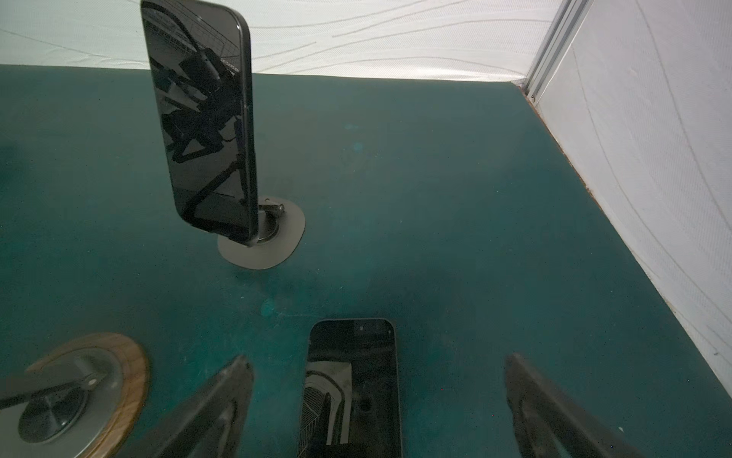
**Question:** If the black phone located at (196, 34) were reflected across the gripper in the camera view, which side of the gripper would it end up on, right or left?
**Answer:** right

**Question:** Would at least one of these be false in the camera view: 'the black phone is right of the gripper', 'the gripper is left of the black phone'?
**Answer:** yes

